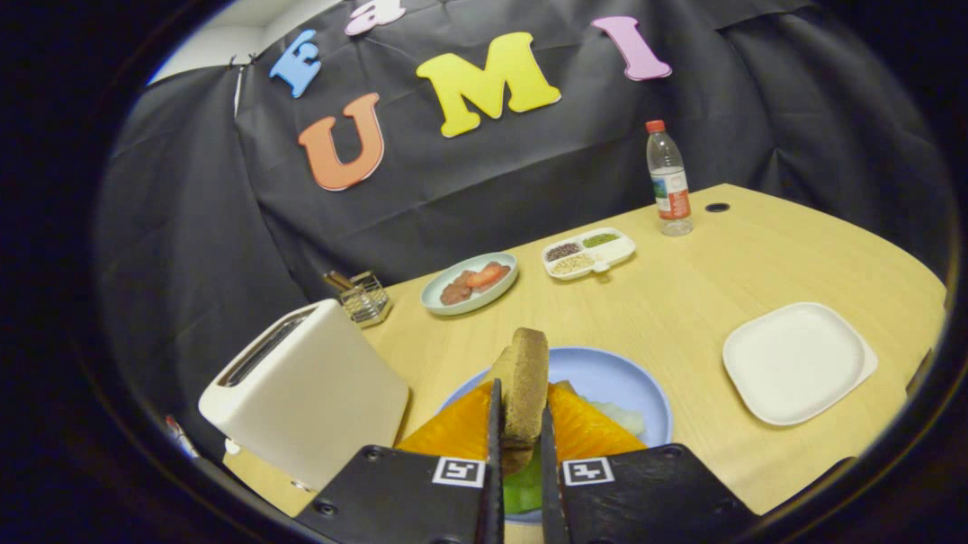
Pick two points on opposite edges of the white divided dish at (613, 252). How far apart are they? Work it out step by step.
True size: about 17.4 cm
Edges: (544, 267), (631, 240)
Size in the image = sqrt((631 - 544)^2 + (267 - 240)^2) = 91 px
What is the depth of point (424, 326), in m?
0.48
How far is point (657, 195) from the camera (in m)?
0.48
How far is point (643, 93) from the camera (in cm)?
67.0
